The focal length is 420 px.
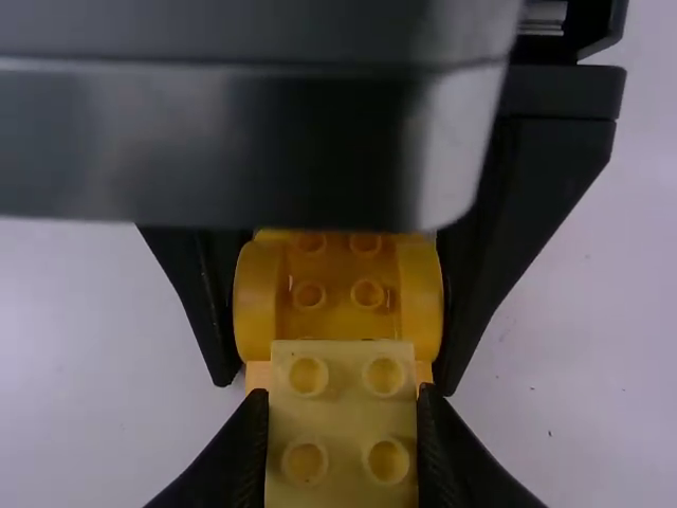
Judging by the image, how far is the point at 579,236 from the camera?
14.7cm

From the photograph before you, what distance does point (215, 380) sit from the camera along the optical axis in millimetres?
124

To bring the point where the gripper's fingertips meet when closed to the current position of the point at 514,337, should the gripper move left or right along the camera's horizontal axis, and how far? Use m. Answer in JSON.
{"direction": "right", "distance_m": 0.057}

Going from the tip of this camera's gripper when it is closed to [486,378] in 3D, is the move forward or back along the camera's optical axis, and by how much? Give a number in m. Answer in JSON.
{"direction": "forward", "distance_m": 0.037}

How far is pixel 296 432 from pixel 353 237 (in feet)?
0.158

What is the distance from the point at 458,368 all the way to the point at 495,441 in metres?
0.031

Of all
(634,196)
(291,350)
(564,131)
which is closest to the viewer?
(564,131)

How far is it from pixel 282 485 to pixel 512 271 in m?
0.065

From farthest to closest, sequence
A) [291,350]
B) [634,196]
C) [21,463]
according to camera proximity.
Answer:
[634,196], [21,463], [291,350]

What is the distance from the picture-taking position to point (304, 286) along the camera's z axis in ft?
0.343

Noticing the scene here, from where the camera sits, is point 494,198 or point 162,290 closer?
point 494,198

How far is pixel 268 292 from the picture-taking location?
101 mm

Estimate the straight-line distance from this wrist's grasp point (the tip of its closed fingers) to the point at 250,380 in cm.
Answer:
2.5

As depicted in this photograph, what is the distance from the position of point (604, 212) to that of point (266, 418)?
0.138 metres

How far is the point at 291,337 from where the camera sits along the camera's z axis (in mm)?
103

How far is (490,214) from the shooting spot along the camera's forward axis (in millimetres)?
83

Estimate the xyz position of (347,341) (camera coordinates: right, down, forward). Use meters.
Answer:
(0.002, 0.018, 0.093)

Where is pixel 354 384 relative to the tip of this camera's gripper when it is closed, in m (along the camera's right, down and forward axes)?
(0.003, -0.008, -0.006)

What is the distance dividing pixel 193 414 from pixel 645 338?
0.149 metres

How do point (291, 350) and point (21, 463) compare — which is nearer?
point (291, 350)

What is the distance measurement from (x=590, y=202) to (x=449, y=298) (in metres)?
0.087

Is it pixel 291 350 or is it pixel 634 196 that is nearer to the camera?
pixel 291 350

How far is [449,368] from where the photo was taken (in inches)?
4.53

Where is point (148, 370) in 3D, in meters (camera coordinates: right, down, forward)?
(-0.062, 0.036, 0.133)

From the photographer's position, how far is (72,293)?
5.56 inches

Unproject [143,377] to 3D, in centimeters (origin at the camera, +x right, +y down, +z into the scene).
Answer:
(-6.3, 3.8, 13.2)

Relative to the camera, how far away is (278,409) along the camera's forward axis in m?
0.087
